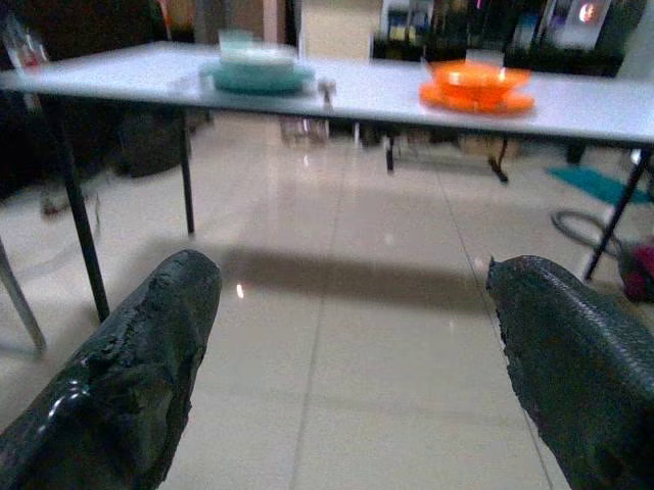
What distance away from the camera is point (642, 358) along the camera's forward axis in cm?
6.0

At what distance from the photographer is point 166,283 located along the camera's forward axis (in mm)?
76

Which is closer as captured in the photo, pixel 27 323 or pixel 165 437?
pixel 165 437

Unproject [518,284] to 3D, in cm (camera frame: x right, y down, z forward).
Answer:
(4.0, 0.9, 8.7)

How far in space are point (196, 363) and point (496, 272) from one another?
7.0 cm

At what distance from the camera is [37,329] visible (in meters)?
0.981

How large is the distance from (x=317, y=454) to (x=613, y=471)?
85.0 cm

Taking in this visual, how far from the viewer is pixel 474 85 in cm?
69.1

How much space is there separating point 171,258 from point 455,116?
674 millimetres

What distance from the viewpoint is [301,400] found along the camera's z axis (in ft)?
3.007

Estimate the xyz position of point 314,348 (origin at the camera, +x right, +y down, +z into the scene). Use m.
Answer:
(-0.032, 0.268, 1.045)

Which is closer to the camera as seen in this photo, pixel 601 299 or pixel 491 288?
pixel 601 299

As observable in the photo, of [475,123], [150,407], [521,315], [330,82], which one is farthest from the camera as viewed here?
[330,82]

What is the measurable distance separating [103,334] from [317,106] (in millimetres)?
677

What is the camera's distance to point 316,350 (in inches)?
40.88

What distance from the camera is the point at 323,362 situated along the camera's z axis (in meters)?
1.006

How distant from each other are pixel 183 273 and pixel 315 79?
2.920 ft

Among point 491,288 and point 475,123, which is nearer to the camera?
point 491,288

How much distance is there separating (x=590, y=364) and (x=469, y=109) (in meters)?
0.716

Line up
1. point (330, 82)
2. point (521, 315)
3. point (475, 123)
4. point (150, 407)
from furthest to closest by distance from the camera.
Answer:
1. point (330, 82)
2. point (475, 123)
3. point (521, 315)
4. point (150, 407)

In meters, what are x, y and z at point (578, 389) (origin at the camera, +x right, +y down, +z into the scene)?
(0.042, 0.024, 0.068)

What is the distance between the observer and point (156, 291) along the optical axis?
73 mm

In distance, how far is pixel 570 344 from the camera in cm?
7.0
